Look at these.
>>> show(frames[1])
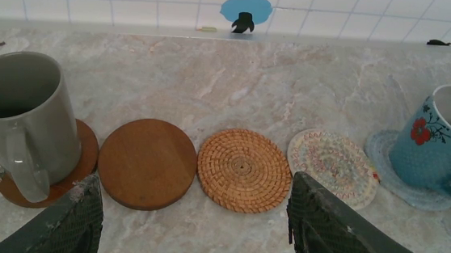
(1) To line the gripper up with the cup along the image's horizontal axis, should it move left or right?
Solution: right
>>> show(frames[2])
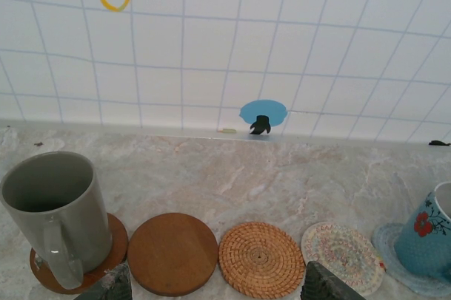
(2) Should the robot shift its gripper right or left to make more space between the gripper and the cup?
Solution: left
